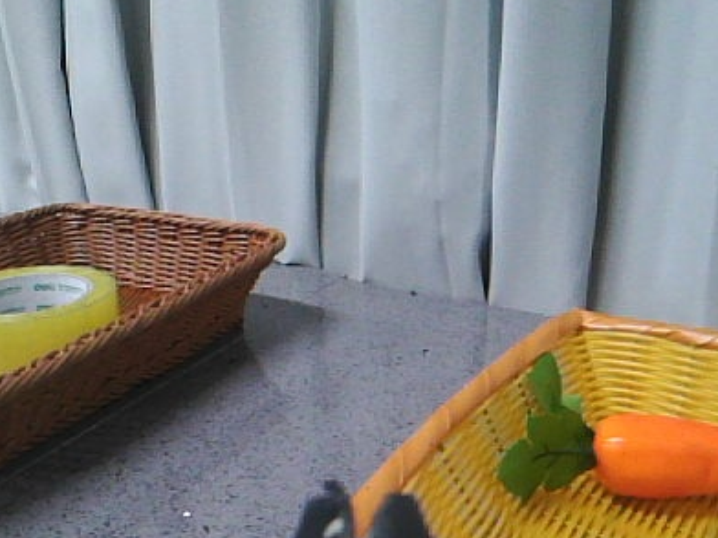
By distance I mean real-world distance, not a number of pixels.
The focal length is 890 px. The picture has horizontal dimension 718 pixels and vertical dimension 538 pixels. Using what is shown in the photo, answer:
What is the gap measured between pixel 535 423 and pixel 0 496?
0.275 meters

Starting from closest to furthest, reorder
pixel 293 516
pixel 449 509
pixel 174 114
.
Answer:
pixel 449 509 < pixel 293 516 < pixel 174 114

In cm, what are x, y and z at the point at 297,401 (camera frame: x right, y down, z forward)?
(-3.9, 8.4, 56.1)

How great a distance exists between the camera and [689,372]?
49.2 centimetres

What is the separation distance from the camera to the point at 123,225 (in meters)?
0.732

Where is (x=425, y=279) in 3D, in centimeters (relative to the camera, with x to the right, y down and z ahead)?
(5.6, 0.8, 74.5)

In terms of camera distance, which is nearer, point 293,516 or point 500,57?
point 293,516

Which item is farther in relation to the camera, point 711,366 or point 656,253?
point 656,253

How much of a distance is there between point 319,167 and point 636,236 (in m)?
0.276

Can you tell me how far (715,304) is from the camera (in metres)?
0.651

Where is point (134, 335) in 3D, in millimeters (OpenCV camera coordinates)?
(-131, 39, 519)

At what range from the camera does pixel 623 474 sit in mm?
428

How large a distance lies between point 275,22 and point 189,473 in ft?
1.371

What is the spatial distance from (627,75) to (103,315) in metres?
0.398

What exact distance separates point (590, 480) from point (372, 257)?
1.127 ft

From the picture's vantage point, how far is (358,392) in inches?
22.66

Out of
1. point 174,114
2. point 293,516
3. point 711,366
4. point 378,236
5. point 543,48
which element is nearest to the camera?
point 293,516

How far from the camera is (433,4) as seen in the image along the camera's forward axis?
0.667m

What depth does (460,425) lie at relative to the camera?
409 mm

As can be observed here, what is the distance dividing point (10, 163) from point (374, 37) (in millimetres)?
471

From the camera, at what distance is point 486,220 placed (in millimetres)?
713

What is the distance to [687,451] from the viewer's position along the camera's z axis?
42.3 centimetres

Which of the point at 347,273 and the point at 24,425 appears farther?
the point at 347,273
